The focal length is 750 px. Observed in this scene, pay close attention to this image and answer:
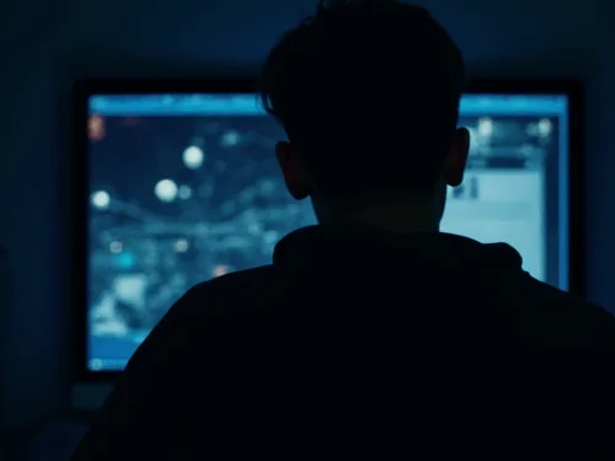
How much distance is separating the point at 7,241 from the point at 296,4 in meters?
0.91

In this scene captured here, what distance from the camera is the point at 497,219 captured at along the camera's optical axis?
1.65 metres

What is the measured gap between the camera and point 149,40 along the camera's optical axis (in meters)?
1.80

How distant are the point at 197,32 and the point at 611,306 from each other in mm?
1209

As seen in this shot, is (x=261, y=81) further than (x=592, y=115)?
No

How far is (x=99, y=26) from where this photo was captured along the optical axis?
1.81m

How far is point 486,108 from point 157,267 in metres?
0.82

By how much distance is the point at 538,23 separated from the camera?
69.6 inches

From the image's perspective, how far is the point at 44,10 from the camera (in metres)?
1.81

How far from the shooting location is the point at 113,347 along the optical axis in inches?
67.9

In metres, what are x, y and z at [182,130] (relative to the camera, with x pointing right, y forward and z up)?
(-0.28, 1.67, 0.23)

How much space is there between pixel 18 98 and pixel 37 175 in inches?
7.6

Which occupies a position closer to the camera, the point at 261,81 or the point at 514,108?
the point at 261,81

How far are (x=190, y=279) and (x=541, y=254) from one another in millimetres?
787

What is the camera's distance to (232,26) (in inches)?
70.7

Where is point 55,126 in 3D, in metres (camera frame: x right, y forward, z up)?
(-0.62, 1.83, 0.25)

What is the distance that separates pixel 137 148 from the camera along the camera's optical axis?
5.52 feet

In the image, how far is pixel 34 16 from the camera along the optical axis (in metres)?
1.81

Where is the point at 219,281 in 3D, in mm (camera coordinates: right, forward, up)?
(-97, 832, -56)

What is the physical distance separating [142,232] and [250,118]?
354 millimetres

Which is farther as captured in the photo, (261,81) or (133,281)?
(133,281)
